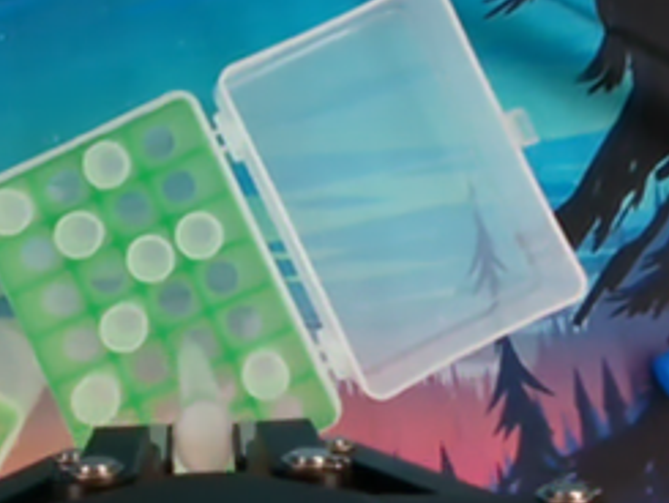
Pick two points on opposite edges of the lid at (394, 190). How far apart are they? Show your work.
True size ≈ 15.8 cm
Edges: (315, 28), (473, 349)
Size in pixels = √((473 - 315)² + (349 - 28)²) = 358 px
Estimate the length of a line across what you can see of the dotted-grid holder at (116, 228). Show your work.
True size ≈ 8.5 cm
Edges: (38, 359), (266, 252)
Size in pixels = √((266 - 38)² + (359 - 252)²) = 252 px
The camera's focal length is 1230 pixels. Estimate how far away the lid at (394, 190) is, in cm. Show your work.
Distance = focal length · true size / size in pixels = 1230 · 15.8 / 358 = 54.3 cm
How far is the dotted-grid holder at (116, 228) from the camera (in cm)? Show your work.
Distance = focal length · true size / size in pixels = 1230 · 8.5 / 252 = 41.5 cm
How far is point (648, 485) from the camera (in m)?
0.546
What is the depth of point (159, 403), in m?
0.411
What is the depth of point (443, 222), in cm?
54.7
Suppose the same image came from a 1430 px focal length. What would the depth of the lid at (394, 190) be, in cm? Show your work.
Distance = focal length · true size / size in pixels = 1430 · 15.8 / 358 = 63.1 cm
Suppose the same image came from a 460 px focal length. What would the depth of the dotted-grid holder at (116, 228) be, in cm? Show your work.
Distance = focal length · true size / size in pixels = 460 · 8.5 / 252 = 15.5 cm
